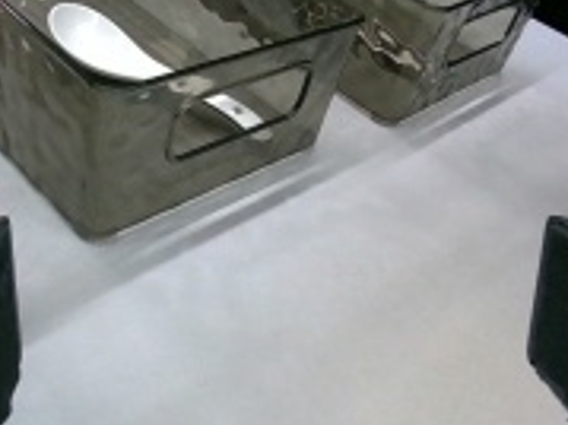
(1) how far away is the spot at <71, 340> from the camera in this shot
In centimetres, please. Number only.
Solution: 24.5
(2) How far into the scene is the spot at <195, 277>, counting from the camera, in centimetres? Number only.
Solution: 28.3
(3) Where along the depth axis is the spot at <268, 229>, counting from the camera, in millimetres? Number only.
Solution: 317
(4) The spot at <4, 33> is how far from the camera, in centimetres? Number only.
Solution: 26.6
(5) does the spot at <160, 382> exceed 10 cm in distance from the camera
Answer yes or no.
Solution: Yes.
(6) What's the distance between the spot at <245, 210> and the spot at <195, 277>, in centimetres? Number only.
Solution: 5.2
